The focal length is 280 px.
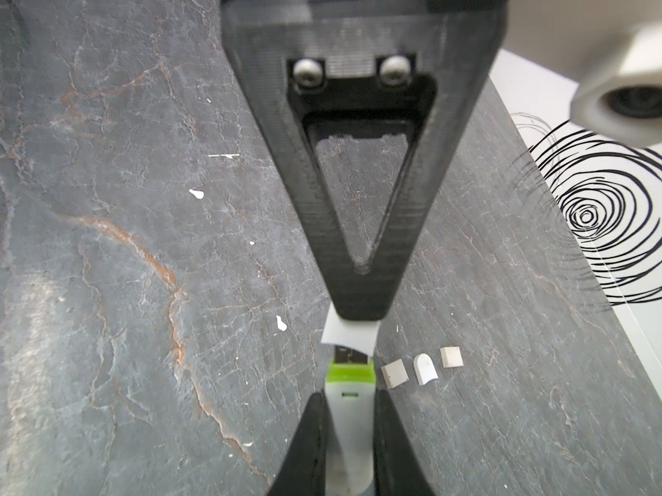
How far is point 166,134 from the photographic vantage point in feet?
0.786

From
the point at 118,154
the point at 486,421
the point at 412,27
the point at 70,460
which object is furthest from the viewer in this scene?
the point at 486,421

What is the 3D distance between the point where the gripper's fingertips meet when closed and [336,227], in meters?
0.058

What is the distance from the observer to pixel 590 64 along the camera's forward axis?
80mm

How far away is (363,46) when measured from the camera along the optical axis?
6.3 centimetres

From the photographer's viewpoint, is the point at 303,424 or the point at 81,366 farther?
the point at 81,366

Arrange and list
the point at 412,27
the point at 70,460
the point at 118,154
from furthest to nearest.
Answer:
1. the point at 118,154
2. the point at 70,460
3. the point at 412,27

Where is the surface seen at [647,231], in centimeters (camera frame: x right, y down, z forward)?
(49.8, -2.4, 40.3)

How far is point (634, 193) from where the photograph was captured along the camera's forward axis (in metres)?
0.414

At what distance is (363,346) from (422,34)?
7.9cm

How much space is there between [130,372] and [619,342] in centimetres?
57.5

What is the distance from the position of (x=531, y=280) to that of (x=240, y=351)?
36.8 centimetres

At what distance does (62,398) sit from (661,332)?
68.9 cm

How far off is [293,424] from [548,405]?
27.5 centimetres

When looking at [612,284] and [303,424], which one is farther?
[612,284]

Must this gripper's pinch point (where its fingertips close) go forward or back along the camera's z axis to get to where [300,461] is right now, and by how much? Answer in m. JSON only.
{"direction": "back", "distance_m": 0.032}

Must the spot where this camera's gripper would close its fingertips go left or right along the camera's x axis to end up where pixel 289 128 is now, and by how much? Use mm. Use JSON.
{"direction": "left", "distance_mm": 17}

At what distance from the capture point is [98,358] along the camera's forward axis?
0.549ft

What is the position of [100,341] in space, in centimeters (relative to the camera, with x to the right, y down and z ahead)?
(-13.3, 5.1, 17.1)

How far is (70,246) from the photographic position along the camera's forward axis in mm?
184

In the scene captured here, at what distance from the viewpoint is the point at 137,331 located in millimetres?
179

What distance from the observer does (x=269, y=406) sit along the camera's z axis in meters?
0.188

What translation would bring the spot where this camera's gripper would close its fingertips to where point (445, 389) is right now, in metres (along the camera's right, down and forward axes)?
(0.096, 0.067, 0.146)

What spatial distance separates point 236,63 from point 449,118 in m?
0.052

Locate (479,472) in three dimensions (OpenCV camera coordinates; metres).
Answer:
(0.124, 0.174, 0.223)

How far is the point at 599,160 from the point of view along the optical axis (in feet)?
1.475

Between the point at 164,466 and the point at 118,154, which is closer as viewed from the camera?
the point at 164,466
